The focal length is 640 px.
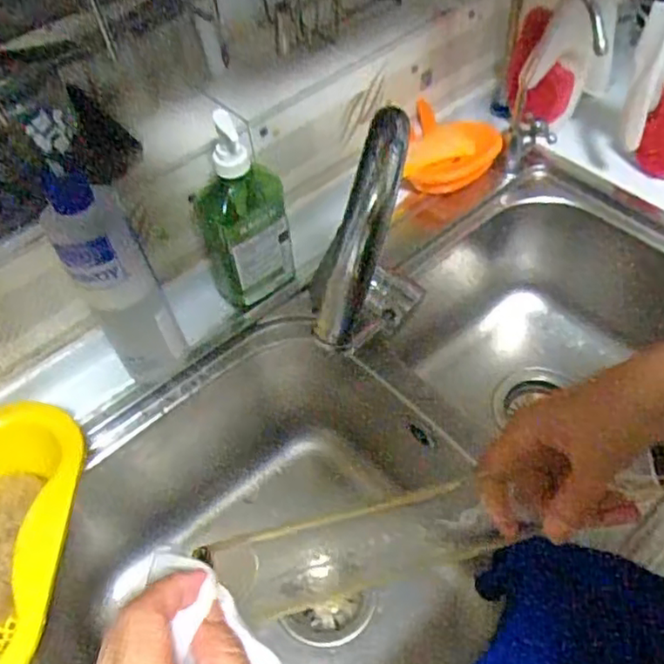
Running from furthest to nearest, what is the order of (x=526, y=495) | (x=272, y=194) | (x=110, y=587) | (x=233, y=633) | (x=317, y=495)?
(x=317, y=495), (x=110, y=587), (x=272, y=194), (x=526, y=495), (x=233, y=633)

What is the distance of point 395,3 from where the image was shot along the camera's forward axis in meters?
0.717

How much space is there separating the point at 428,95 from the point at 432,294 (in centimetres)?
24.6

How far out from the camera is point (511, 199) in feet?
2.493

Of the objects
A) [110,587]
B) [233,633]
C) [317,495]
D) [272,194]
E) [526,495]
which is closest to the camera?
[233,633]

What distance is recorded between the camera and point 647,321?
83.7 cm

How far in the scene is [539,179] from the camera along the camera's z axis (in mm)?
772

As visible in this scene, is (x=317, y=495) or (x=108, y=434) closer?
(x=108, y=434)

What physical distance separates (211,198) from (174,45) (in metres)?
0.162

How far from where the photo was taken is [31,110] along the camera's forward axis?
0.496 metres

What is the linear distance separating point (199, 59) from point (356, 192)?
32.4 centimetres

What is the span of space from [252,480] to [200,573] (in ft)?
1.575

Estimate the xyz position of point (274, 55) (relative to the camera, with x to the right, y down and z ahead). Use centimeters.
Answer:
(-6.3, -30.2, 69.7)

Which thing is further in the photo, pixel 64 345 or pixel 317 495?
pixel 317 495

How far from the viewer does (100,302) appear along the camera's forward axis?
538 mm

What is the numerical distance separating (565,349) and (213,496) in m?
0.487

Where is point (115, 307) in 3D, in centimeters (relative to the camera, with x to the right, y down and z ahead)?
(-18.4, -2.1, 54.2)

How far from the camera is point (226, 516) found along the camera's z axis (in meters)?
0.751

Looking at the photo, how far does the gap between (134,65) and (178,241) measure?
0.553 ft

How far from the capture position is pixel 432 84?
0.786 m

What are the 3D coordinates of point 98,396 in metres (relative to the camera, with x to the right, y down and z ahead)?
(-0.234, 0.064, 0.639)

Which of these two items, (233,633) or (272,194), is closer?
(233,633)

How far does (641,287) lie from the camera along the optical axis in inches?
32.69
